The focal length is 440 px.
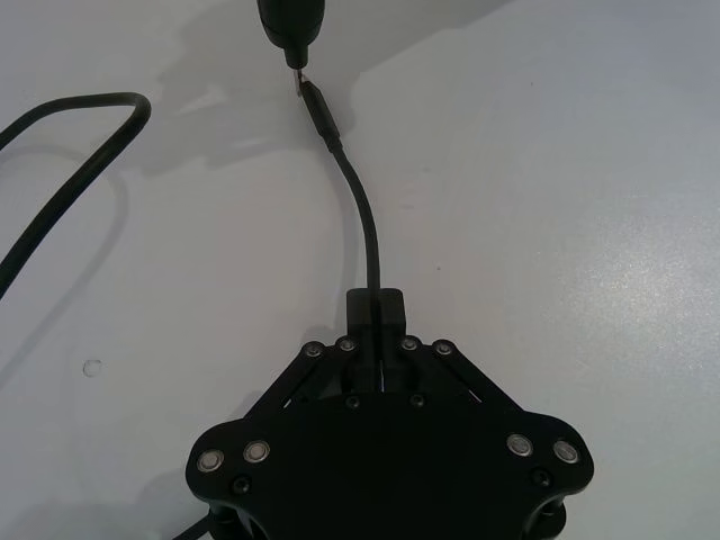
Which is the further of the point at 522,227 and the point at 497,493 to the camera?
the point at 522,227

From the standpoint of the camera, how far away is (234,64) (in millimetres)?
249

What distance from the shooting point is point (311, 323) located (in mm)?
213

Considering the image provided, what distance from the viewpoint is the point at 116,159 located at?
0.769 feet

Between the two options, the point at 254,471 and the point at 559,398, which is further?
the point at 559,398

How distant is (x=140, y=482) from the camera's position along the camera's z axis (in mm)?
191

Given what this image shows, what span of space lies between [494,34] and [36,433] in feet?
1.049

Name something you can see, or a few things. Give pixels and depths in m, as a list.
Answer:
- small plug [316,108]: 0.230 m

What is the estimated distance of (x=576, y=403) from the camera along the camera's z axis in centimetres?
19.6

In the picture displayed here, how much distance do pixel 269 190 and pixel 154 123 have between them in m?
0.075

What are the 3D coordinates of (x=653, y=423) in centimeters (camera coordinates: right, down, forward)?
(13.0, 6.7, 19.4)

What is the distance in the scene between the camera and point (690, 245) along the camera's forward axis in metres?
0.220

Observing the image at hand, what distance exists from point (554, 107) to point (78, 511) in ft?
1.001

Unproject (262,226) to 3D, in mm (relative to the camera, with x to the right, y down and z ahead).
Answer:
(-50, -23, 230)

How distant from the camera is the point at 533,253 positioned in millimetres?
219

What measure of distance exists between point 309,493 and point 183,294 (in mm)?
152

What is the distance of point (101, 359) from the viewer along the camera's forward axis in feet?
0.691
